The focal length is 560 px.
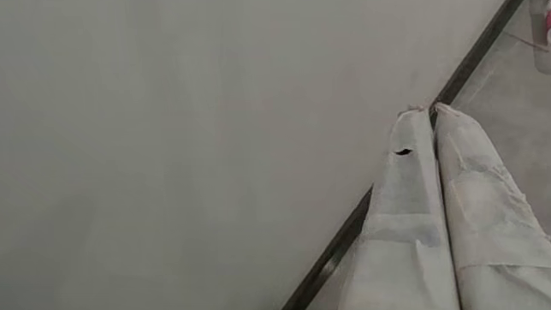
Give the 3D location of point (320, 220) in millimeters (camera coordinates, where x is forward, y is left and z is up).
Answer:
(661, -54, -78)

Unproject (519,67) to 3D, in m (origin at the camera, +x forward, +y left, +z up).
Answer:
(0.846, -0.393, 0.142)

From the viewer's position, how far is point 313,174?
581 millimetres

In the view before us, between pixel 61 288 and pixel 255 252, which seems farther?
pixel 255 252

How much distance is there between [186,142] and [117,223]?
66mm

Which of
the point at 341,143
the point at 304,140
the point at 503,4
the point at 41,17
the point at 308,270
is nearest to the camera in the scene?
the point at 41,17

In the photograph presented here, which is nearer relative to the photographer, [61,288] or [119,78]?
[119,78]

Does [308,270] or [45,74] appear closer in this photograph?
[45,74]

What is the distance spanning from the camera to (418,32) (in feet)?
2.04

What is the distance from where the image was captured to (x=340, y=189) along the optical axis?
666mm

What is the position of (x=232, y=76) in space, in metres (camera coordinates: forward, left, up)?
(0.390, 0.028, 0.053)

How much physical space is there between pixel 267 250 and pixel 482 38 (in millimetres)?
508

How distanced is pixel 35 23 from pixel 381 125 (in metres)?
0.47

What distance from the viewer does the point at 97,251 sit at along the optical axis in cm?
37.2

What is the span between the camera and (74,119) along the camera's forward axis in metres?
0.31

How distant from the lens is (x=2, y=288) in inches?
12.86

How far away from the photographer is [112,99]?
1.050ft

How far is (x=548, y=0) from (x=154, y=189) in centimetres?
75.5

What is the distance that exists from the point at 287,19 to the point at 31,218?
0.685 feet

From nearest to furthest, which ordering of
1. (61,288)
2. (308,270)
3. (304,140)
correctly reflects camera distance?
(61,288)
(304,140)
(308,270)

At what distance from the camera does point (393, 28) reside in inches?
22.12

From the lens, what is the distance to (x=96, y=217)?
1.166 feet

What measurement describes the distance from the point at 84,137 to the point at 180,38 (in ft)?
0.25
